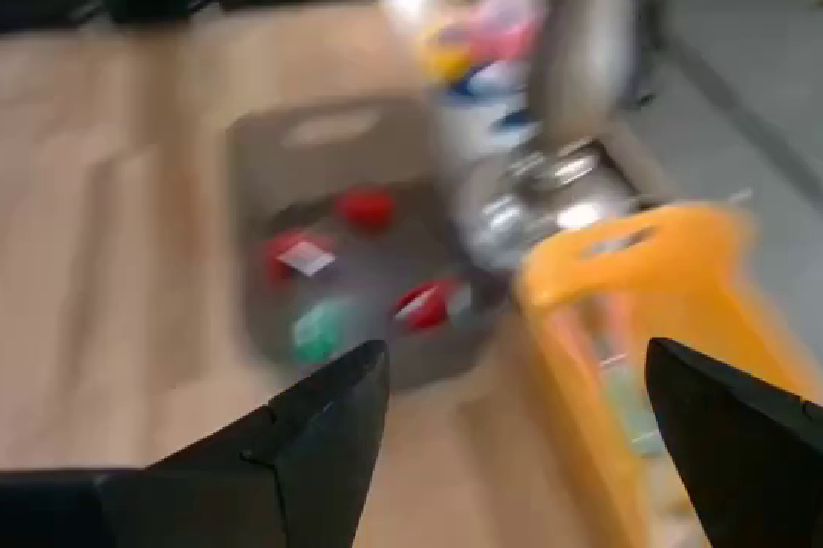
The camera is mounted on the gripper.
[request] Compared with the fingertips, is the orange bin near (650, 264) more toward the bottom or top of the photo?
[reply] Top.
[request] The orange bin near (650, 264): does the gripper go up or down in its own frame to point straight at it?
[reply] Down.
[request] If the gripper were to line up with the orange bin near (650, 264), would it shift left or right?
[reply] Right.
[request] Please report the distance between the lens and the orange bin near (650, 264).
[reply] 32.5 cm.
